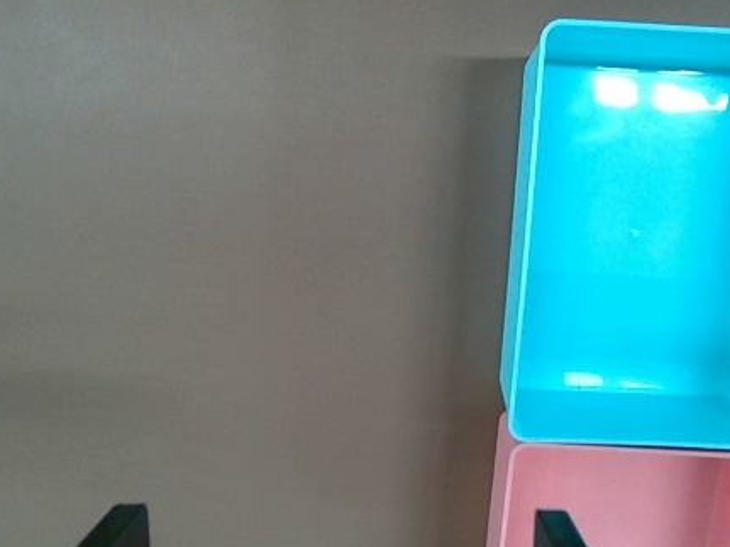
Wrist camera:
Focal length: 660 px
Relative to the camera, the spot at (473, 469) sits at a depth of 0.623 m.
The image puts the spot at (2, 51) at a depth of 0.580 m.
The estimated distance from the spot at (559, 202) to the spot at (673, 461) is 0.274 m.
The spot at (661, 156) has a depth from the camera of 0.571 m.
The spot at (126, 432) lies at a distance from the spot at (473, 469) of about 0.334 m.
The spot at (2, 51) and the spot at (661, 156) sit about 0.584 m from each other.
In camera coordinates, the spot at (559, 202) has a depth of 0.580 m.
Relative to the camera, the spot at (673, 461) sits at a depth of 0.611 m.
